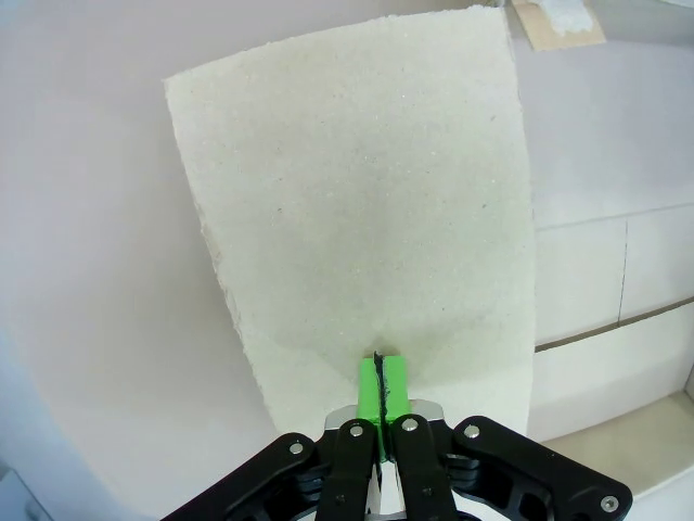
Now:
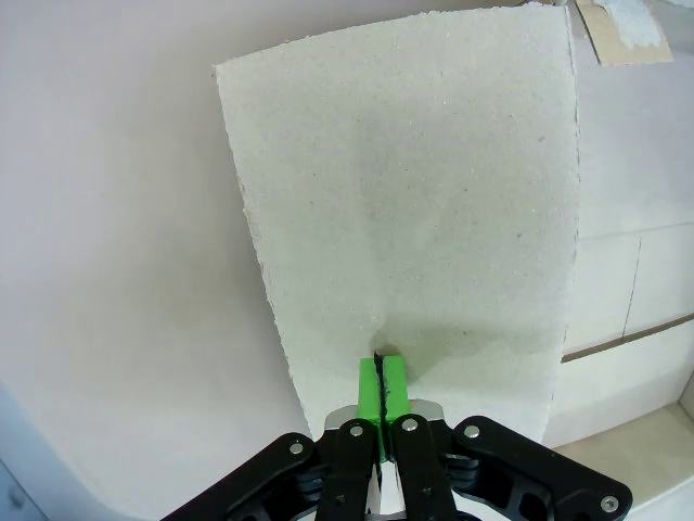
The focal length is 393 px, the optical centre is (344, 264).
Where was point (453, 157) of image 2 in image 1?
[417, 140]
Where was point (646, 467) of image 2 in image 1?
[652, 453]
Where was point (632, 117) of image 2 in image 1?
[606, 108]
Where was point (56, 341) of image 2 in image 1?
[82, 335]
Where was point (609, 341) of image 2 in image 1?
[604, 325]
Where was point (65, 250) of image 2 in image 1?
[93, 247]
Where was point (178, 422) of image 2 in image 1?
[195, 412]
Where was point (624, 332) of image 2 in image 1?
[619, 317]
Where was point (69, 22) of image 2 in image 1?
[97, 43]
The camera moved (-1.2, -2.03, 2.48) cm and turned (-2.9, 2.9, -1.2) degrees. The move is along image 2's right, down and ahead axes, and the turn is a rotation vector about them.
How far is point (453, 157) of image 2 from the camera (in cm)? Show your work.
In image 1: (417, 140)
Lens distortion: small
With the camera's turn undone = (417, 140) rotated by (2.9, -2.9, 1.2) degrees = (400, 120)
Parallax in x = 400 - 453 = -53 px
Pixels from centre = 400 - 344 = 56 px
Depth = (focal length × move right - pixels from centre × move ahead) / parallax = (393 × (-1.2) - 56 × 2.48) / (-53) = (-471.6 - 138.88) / (-53) = -610.48 / (-53) = 11.5 cm
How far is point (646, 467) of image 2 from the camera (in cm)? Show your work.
In image 1: (652, 453)
Lens distortion: too large to triangulate
Depth ≈ 25.4 cm
